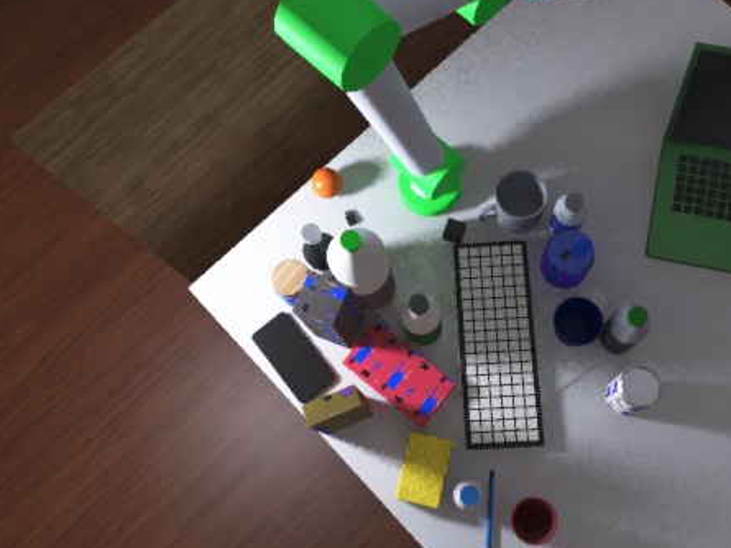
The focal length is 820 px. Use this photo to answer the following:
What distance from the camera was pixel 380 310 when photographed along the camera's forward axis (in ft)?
4.693

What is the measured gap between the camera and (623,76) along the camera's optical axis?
1.516 m

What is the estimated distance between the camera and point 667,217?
142.5 centimetres

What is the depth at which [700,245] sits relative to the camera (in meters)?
1.406

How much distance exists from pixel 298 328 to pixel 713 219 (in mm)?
761

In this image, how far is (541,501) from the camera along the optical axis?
125.5cm

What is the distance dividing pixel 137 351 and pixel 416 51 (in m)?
1.180

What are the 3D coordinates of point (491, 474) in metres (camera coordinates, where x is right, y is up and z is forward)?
(0.210, -0.333, 1.352)

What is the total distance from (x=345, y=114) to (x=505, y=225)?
0.501 meters

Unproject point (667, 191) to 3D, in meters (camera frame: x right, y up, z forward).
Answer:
(0.543, 0.149, 1.437)

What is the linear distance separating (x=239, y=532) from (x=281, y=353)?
0.939 meters

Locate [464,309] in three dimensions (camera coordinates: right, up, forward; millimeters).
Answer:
(172, -61, 1416)

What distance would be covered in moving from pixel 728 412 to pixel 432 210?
23.91 inches

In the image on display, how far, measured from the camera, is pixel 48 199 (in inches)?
98.35

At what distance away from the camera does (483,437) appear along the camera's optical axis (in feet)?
4.454

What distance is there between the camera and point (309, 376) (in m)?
1.427

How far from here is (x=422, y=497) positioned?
133.1 centimetres
